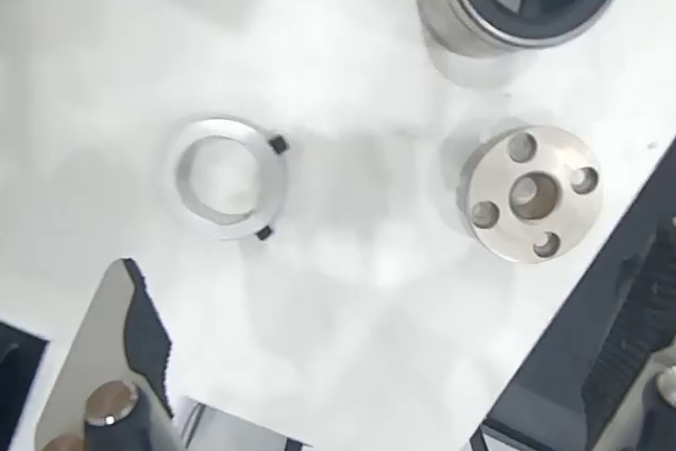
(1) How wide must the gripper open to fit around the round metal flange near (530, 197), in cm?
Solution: 5.8 cm
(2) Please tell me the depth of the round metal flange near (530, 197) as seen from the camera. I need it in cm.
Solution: 20.9 cm
